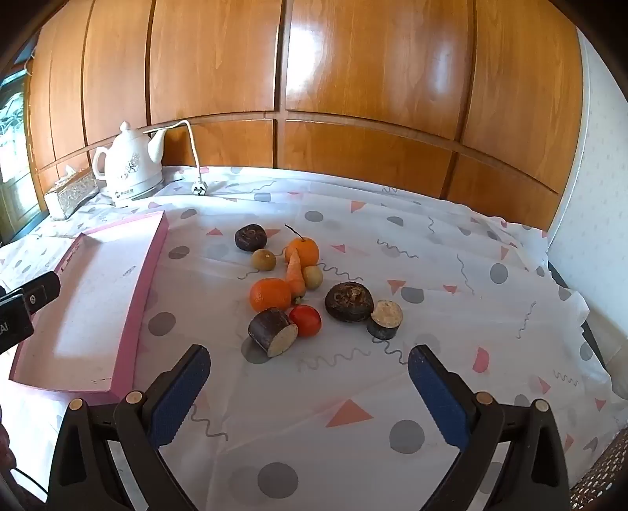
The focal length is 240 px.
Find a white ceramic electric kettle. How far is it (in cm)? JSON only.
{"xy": [132, 165], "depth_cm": 37.8}
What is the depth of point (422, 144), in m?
0.404
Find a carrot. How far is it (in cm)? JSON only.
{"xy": [295, 275], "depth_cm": 24.6}
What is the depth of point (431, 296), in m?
0.267
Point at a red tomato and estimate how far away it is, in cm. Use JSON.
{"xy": [306, 320], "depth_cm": 20.6}
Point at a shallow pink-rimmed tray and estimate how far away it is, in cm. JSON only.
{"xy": [157, 252], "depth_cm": 27.4}
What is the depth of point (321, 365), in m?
0.194
